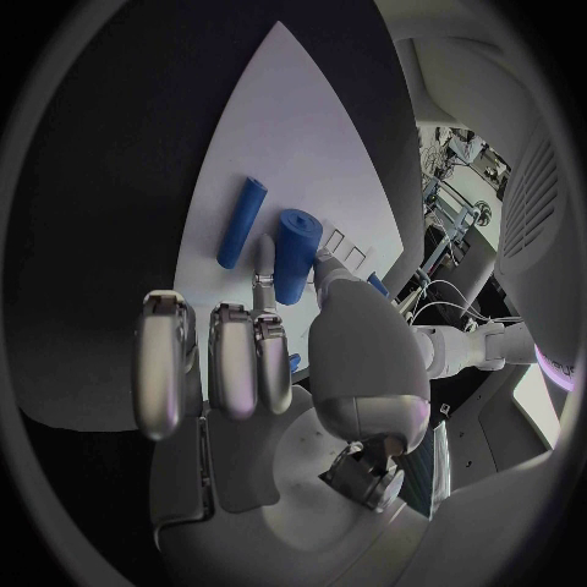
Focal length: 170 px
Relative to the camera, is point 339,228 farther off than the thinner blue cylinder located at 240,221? yes
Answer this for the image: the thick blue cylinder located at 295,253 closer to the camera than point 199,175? no
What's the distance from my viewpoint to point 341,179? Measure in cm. Roughly 12.8 centimeters from the viewpoint.
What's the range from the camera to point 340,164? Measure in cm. Maybe 11.8 centimeters.
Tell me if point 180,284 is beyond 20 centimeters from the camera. no
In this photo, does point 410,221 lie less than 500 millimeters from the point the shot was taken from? yes
